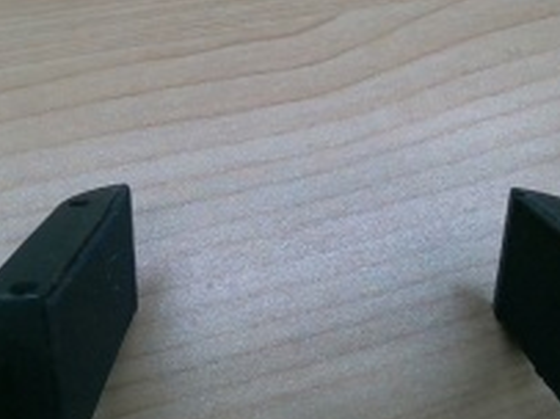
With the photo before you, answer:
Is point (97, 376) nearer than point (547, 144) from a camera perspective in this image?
Yes

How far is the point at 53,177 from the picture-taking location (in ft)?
0.39

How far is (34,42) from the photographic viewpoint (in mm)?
135

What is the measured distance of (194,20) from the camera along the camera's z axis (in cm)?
14.0

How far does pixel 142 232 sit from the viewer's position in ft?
0.38

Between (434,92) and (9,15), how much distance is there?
0.330 feet

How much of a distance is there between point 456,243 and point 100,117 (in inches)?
3.04

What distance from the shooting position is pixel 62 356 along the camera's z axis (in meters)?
0.07

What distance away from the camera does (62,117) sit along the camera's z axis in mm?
126

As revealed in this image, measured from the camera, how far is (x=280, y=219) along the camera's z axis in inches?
4.59

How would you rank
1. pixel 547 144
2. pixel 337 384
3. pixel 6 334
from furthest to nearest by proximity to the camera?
1. pixel 547 144
2. pixel 337 384
3. pixel 6 334

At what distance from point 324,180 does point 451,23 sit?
0.05 meters

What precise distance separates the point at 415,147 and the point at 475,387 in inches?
1.92

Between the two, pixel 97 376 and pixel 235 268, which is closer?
pixel 97 376

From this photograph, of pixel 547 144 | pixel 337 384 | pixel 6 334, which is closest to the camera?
pixel 6 334

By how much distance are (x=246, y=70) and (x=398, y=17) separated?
1.56 inches

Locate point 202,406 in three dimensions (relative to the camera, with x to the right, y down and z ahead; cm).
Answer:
(-1.3, 3.3, 10.0)

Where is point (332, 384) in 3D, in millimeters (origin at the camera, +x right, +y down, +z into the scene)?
(9, 30, 102)

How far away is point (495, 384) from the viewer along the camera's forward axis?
103 millimetres

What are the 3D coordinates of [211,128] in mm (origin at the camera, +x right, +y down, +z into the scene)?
(-15, -17, 126)

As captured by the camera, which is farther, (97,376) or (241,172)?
(241,172)

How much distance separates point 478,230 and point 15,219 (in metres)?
0.09

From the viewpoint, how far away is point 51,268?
69 mm
